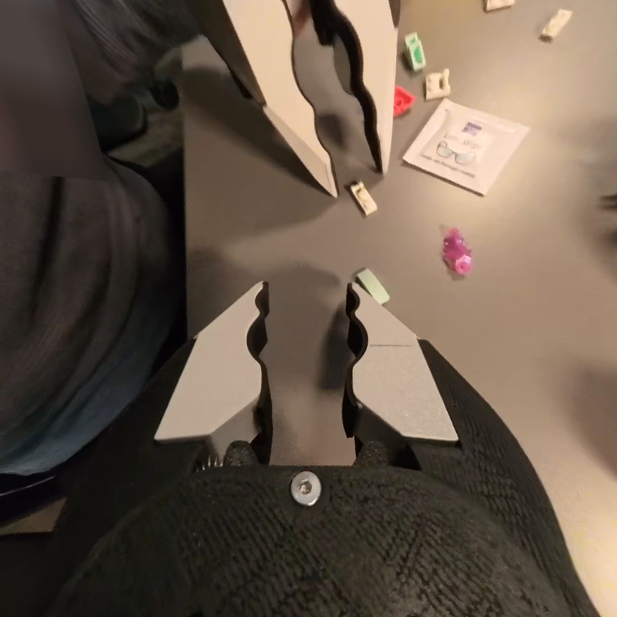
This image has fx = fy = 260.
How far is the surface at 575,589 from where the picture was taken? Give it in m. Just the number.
0.041

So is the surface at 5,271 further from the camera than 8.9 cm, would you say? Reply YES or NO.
YES.

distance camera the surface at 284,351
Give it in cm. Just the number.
16.3

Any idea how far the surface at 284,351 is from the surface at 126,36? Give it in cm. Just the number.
26.6

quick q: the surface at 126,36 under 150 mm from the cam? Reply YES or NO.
NO.

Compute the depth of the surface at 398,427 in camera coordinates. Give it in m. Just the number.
0.065

